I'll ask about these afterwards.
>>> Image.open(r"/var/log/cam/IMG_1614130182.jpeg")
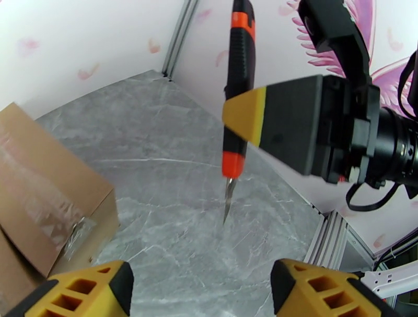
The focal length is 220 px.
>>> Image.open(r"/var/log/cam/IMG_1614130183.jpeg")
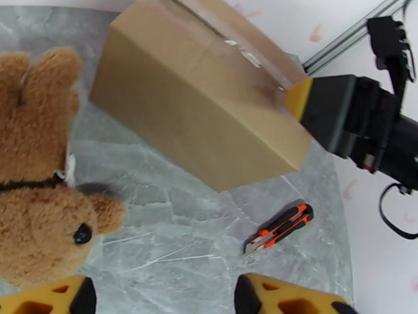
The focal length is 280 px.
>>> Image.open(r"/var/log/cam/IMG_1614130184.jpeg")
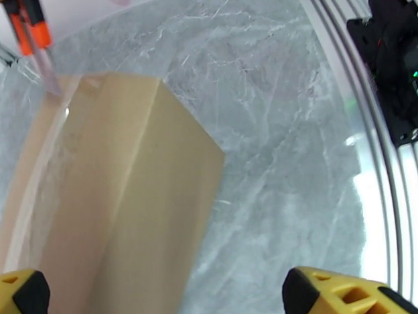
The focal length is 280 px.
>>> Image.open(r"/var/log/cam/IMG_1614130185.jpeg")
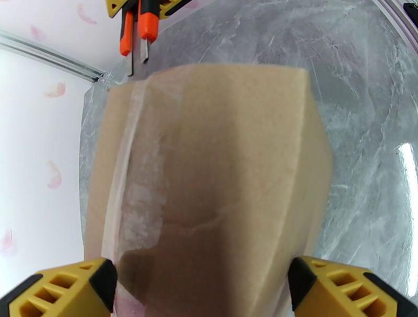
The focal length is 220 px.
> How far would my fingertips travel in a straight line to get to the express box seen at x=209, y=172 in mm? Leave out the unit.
46
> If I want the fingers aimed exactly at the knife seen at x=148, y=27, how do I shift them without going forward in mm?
36 to the left, 106 up
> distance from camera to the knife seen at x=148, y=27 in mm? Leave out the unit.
111
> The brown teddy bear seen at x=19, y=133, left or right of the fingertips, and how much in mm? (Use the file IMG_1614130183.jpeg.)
129 to the left
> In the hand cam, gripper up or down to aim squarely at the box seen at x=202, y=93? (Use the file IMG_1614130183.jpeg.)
up
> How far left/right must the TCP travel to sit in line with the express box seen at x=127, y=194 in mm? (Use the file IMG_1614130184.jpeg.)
28 to the left
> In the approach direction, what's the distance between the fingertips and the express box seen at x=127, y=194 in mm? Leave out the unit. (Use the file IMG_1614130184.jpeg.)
87
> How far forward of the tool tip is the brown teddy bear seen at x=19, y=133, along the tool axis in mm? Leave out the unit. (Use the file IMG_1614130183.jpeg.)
141
